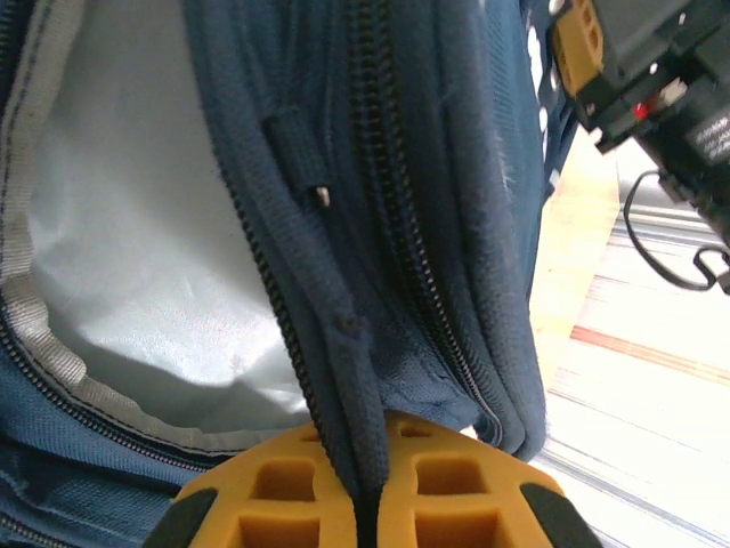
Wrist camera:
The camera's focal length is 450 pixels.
**Depth of the spot at pixel (616, 215) from the viewer? Tell me briefly.**
It's roughly 77.1 cm from the lens.

**What is the distance between the spot at pixel (575, 354) and the spot at pixel (404, 146), measured point to point? Tell me briefly.**
Looks like 82.9 cm.

**Camera-to-spot at pixel (423, 457) range? Tell me briefly.**
Estimated at 7.1 cm.

**Check: the spot at pixel (404, 146) nearer than 7.9 cm to camera? Answer yes or no.**
yes

**Where along the depth axis is the spot at pixel (645, 273), counting from the camera? Tell me briefly.**
The depth is 79.2 cm.

**How far into the scene is the spot at pixel (574, 426), counting from the camera? Tell me briefly.**
73.3 cm, roughly.

**Need the farther of the spot at pixel (473, 79) and the spot at pixel (575, 354) from the camera. Tell me briefly.**
The spot at pixel (575, 354), I'd say.

**What is the distance between the spot at pixel (473, 79) and the spot at pixel (616, 215), measured point to point? Tell me briefly.**
Roughly 83.7 cm in a straight line.

